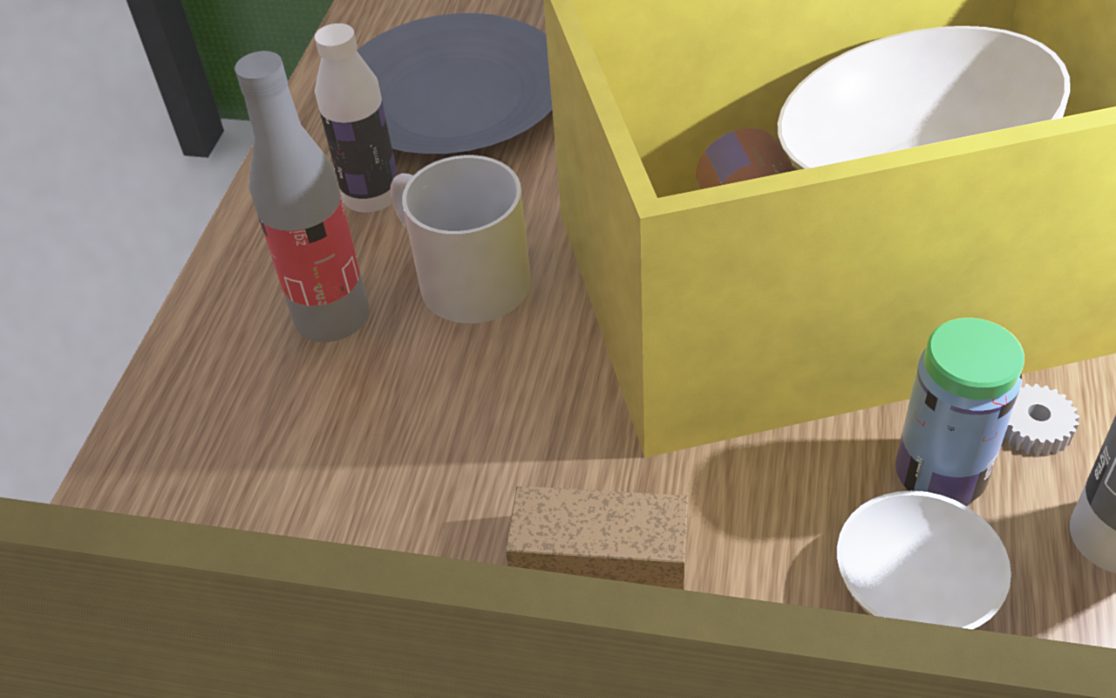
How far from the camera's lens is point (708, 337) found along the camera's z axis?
0.760m

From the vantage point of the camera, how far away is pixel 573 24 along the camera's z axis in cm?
80.6

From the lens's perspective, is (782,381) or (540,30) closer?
(782,381)

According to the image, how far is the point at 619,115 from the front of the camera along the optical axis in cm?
73.7

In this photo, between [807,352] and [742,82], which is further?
[742,82]

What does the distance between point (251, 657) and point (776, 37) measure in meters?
0.608

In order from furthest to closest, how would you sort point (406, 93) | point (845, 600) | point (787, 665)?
point (406, 93), point (845, 600), point (787, 665)

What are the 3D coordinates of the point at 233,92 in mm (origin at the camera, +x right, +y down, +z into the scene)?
(-661, -521, 2474)

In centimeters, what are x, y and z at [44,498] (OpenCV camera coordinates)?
(-80.4, 23.4, 190.1)

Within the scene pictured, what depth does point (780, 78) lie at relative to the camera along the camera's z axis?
94.0cm

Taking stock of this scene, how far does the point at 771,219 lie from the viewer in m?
0.697

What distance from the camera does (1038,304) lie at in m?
0.810

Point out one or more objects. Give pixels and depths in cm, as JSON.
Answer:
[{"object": "box", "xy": [600, 534], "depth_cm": 75.7}, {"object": "gear", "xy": [1051, 425], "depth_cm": 81.4}]

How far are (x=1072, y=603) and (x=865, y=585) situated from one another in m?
0.125

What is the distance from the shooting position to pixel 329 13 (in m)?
1.238

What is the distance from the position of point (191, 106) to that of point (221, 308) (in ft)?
5.015

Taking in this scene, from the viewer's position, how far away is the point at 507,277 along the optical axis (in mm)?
912

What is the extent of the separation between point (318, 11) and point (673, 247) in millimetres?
1766
